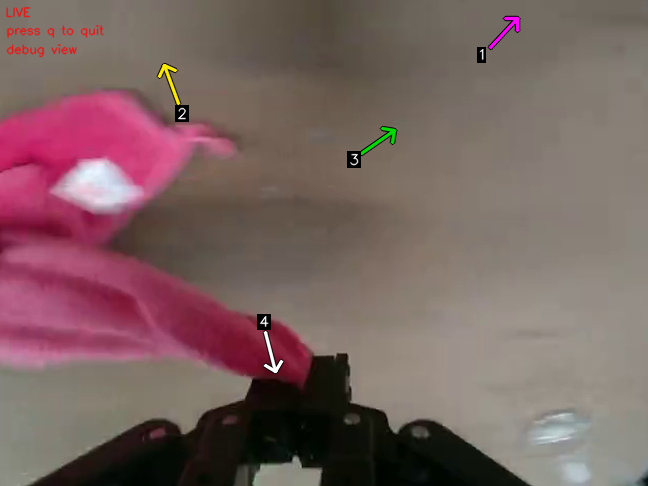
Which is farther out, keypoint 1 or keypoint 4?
Keypoint 1.
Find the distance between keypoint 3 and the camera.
20.8 centimetres.
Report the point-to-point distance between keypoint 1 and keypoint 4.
18.4 centimetres.
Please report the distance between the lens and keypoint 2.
18.1 centimetres.
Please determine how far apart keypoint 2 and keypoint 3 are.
11.4 centimetres.
